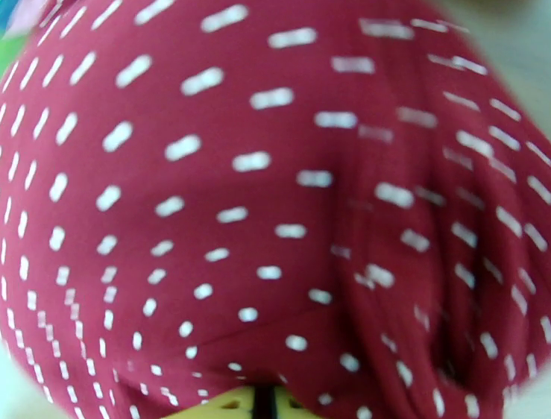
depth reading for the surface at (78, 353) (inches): 3.9
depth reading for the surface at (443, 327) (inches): 2.9
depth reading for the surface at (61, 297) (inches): 3.5
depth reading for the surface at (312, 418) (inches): 2.5
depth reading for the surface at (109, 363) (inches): 3.7
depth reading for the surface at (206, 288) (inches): 3.1
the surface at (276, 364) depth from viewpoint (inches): 3.0
